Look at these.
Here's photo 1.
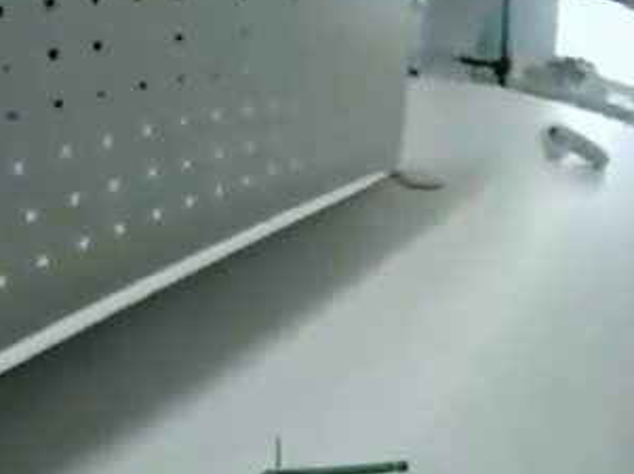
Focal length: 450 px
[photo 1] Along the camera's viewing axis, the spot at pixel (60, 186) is 7.8 inches out.
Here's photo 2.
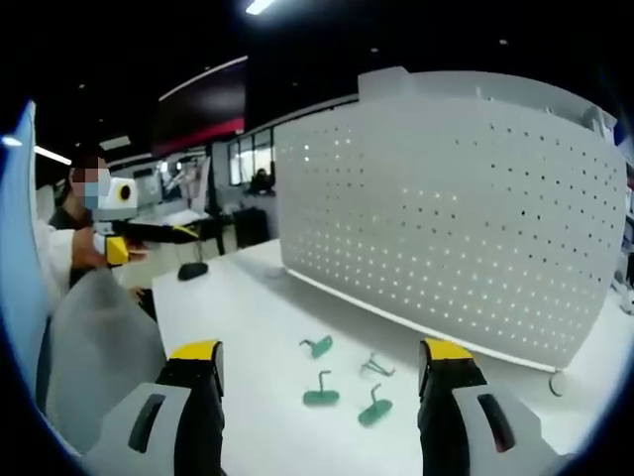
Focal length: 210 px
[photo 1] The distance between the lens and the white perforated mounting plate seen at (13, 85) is 6.4 inches.
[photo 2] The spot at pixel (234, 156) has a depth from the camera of 191.2 inches.
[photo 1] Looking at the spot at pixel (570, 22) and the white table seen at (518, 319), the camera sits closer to the white table seen at (518, 319).
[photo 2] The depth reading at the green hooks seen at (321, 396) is 8.5 inches.
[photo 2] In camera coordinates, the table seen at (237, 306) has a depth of 15.8 inches.
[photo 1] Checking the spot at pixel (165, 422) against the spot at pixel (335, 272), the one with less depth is the spot at pixel (165, 422).
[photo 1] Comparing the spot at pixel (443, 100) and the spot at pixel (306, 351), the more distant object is the spot at pixel (443, 100).
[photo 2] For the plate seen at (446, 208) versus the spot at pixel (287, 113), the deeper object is the spot at pixel (287, 113).
